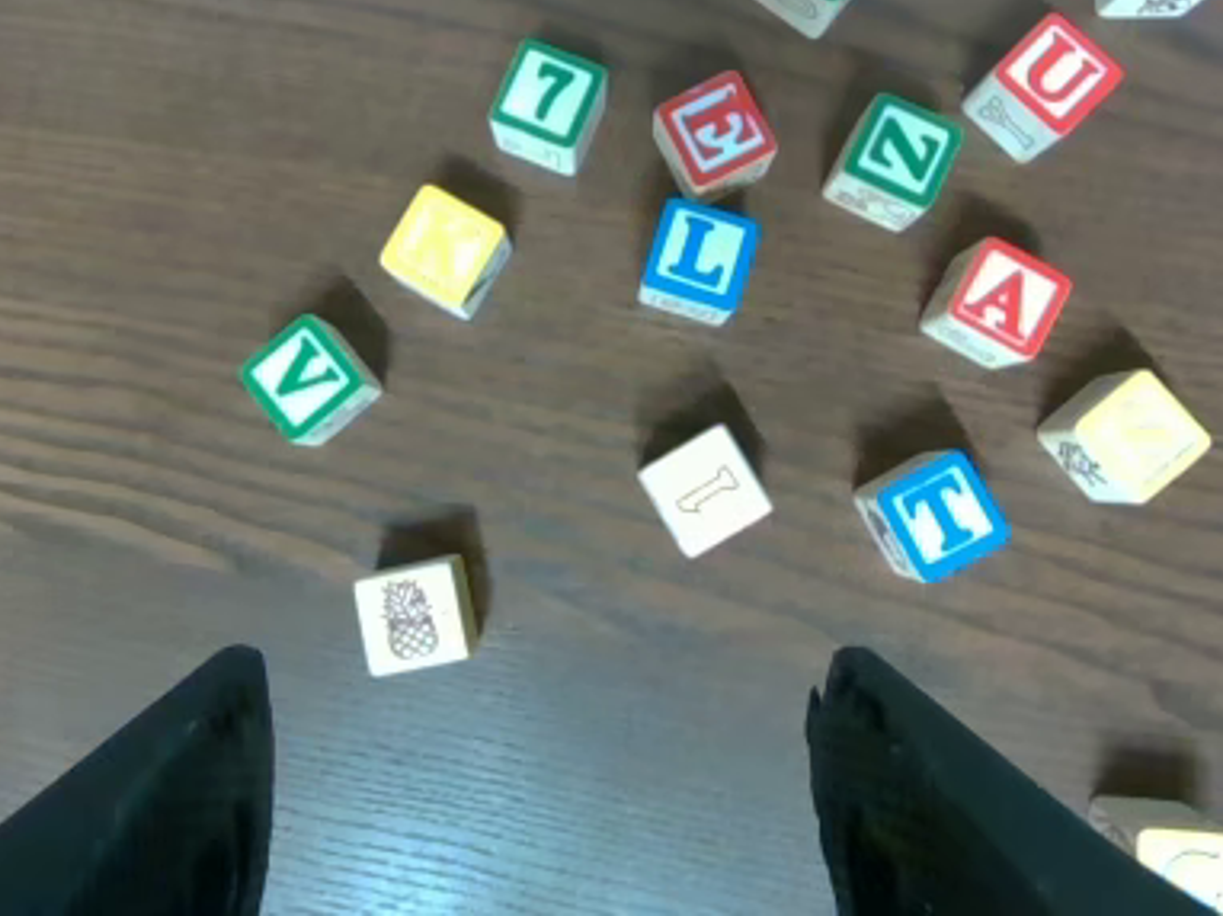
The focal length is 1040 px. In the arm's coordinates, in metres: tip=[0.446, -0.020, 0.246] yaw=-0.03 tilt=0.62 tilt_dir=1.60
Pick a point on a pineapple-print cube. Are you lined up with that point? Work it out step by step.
Pineapple-print cube: at (414, 600)
Spot straight below the gripper: (556, 564)
Error right in the picture ≈ -0.042 m
Error up in the picture ≈ -0.009 m
Picture right, in the arm's axes = (cos(yaw), sin(yaw)) = (cos(-0.03), sin(-0.03)) = (1.000, -0.030)
Picture up, in the arm's axes = (-sin(yaw), cos(yaw)) = (0.030, 1.000)
Move = error right × picture right + error up × picture up = -0.042 × (1.000, -0.030) + (-0.009) × (0.030, 1.000) = (-0.042, -0.008) m
New position = tip + move = (0.446, -0.020) + (-0.042, -0.008) = (0.404, -0.028) m
Length of the move = √((-0.042)² + (-0.008)²) = 0.043 m
Lined up (within 0.02 m)? 0.043 ≥ 0.02, so no
